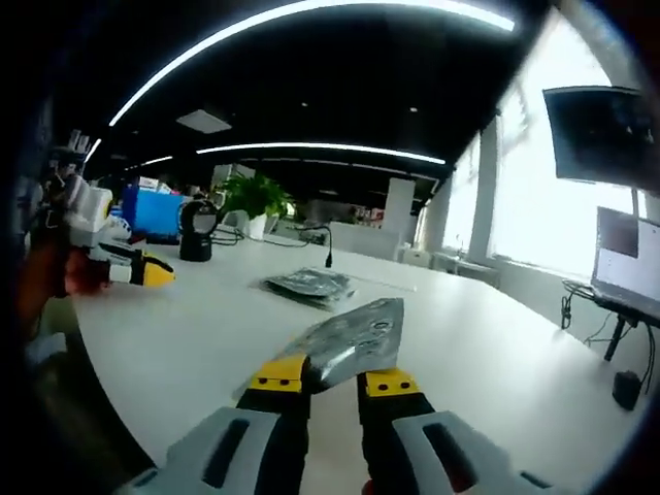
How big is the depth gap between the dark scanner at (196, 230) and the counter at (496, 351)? 16.2 cm
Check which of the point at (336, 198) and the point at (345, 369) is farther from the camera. the point at (336, 198)
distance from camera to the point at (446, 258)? 212.4 cm
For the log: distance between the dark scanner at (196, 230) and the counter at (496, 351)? 58.9 cm
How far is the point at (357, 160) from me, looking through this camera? 443.7 cm
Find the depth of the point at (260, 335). 20.5 cm
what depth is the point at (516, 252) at 131.6 cm
